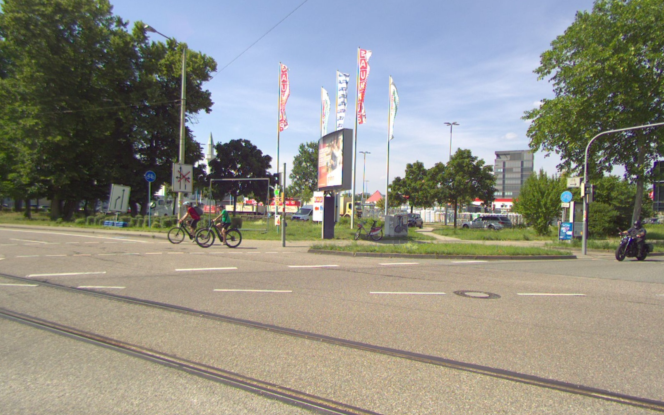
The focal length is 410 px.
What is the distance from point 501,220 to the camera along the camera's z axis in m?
37.5

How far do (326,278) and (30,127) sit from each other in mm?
35403

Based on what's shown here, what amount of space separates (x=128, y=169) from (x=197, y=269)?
1354 inches

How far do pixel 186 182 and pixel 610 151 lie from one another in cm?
2680

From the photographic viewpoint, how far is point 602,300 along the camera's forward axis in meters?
7.44

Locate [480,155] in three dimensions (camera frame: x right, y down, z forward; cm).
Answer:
(1353, -453, 3757)

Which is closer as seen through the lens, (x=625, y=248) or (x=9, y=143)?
(x=625, y=248)

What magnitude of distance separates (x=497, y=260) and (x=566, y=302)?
6.78 meters

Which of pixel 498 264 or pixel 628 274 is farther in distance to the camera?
pixel 498 264

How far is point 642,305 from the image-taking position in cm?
719

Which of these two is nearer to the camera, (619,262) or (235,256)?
(235,256)

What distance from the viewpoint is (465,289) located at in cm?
838

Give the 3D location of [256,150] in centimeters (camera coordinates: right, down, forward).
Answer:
(-807, -574, 4290)

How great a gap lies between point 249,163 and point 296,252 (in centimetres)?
2895

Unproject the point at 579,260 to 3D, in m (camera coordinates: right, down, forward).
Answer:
(8.73, 1.80, 14.56)

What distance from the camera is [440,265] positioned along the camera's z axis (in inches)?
475

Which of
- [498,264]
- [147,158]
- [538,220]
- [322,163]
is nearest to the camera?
[498,264]

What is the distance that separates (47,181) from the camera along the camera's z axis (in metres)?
36.0

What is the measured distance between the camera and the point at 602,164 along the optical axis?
2617 cm

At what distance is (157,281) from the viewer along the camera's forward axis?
801cm

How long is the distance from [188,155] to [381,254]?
33525 mm

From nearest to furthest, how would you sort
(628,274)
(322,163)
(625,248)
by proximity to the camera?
(628,274)
(625,248)
(322,163)

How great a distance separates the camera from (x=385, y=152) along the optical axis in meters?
32.8
